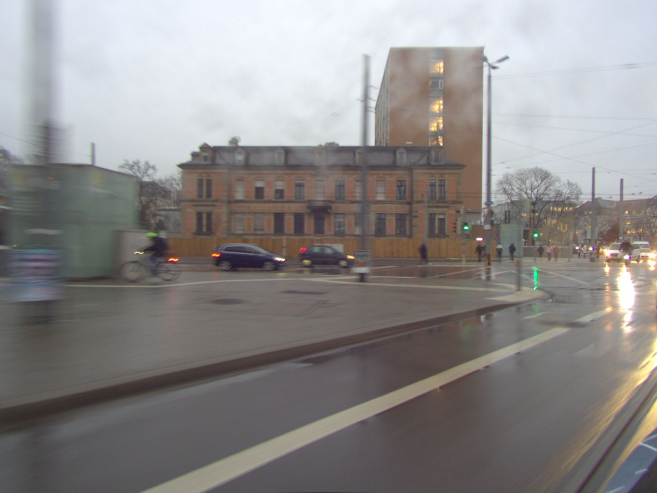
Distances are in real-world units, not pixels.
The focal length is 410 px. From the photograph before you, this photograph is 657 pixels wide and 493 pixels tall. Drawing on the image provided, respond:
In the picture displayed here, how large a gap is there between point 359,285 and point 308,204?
37.2m

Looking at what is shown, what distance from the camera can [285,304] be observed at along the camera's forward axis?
9.26 meters

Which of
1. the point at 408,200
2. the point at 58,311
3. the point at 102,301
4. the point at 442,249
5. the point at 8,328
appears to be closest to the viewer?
the point at 8,328

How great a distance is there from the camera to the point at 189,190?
5187 centimetres

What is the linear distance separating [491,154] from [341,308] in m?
23.9

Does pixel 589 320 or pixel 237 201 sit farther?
pixel 237 201

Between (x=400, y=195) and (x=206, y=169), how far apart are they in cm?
2656

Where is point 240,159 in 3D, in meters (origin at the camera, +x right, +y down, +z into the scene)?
(-12.65, -11.93, 58.02)

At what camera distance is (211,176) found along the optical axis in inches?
2037

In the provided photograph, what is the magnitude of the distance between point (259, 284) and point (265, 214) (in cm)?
3955

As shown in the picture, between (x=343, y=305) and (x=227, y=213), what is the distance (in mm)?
44719

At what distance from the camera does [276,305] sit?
29.7ft

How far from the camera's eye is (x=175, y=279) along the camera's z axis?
49.1 feet

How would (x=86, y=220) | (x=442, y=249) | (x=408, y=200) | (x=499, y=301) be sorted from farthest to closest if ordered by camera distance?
(x=408, y=200) → (x=442, y=249) → (x=86, y=220) → (x=499, y=301)

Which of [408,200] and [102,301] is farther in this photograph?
[408,200]

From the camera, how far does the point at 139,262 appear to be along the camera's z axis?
14.0m

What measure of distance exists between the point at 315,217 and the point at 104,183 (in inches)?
1470

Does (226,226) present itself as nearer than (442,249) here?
No

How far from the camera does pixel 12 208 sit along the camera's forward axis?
15.2 meters

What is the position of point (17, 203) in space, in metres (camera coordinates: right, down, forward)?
(-11.69, -1.53, 15.19)

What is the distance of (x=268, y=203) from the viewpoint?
52182 mm

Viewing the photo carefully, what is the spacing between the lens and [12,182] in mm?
15223

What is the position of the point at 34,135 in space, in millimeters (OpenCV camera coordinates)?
(-4998, -1810, 6870)
